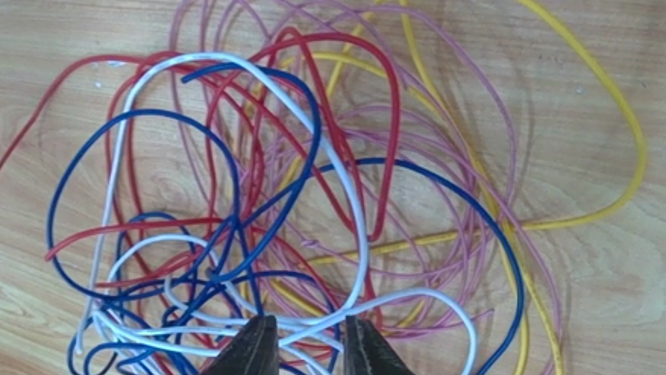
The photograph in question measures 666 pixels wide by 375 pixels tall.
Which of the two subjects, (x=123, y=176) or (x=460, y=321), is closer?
(x=460, y=321)

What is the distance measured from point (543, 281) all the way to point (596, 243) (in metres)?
0.02

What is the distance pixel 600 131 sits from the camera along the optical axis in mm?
172

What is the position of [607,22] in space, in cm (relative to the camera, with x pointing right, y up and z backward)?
(6.6, 4.0, -16.4)

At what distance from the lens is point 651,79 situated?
6.44 inches

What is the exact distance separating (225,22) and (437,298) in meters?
0.11

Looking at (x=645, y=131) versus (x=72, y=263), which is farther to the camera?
(x=72, y=263)

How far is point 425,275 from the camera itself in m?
0.21

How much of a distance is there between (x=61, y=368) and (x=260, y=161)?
0.593ft

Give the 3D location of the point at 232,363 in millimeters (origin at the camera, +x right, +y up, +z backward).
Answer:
(-17, -30, -108)

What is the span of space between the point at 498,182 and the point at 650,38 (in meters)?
0.05

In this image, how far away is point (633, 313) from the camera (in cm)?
18.2

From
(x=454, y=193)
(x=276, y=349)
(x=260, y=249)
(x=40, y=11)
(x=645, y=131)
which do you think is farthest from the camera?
(x=40, y=11)

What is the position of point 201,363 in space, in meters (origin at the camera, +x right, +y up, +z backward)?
(-0.055, -0.073, -0.262)

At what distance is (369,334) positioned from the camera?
125 mm

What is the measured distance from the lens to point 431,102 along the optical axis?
0.19 meters

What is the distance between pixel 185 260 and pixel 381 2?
0.402 ft

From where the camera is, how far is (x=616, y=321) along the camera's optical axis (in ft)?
0.60

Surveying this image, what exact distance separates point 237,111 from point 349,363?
0.12 metres

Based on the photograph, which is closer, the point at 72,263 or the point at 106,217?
the point at 106,217

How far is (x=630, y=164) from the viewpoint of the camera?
17.1 cm

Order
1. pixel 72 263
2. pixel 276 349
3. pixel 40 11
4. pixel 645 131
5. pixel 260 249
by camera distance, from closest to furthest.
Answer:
pixel 276 349, pixel 645 131, pixel 260 249, pixel 40 11, pixel 72 263

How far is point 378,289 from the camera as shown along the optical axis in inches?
8.58
